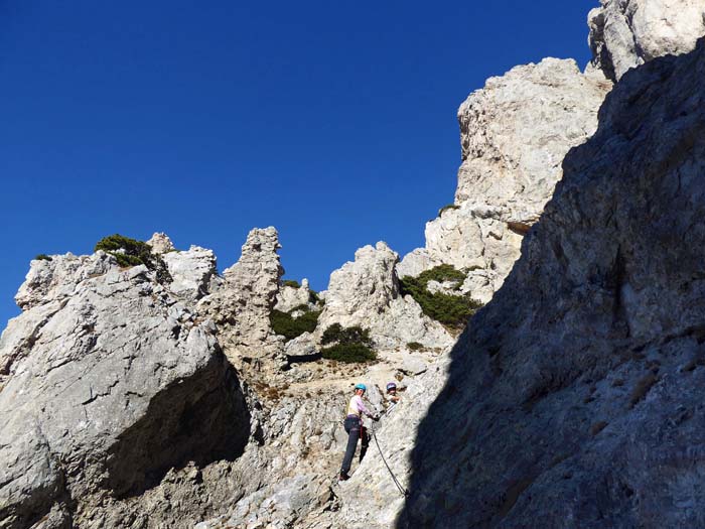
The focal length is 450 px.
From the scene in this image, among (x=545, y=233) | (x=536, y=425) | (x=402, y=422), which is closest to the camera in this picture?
(x=536, y=425)

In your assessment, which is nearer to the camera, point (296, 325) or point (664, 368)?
point (664, 368)

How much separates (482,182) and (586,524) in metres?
69.9

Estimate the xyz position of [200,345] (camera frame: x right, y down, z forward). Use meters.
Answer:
(-5.80, 3.08, 17.05)

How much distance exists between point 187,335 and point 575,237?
13912mm

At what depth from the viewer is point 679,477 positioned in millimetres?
5398

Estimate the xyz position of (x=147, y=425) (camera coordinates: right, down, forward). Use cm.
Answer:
(-670, 527, 1458)

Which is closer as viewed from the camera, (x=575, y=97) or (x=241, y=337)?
(x=241, y=337)

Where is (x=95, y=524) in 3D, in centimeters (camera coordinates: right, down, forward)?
(-744, 751, 1289)

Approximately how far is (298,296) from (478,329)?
3398cm

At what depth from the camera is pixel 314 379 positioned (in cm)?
2381

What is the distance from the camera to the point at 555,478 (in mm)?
7008

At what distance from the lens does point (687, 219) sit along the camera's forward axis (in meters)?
7.70

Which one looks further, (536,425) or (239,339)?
(239,339)

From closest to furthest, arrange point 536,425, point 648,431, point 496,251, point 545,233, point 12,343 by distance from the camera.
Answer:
point 648,431, point 536,425, point 545,233, point 12,343, point 496,251

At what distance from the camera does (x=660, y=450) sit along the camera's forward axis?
5793 mm

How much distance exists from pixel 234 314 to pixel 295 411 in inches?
309

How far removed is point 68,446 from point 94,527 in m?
2.42

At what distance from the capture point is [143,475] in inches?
560

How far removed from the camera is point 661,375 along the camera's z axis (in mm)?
7055

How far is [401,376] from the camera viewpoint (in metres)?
23.6

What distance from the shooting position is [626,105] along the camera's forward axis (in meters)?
12.3

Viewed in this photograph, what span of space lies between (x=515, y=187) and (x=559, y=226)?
59792mm
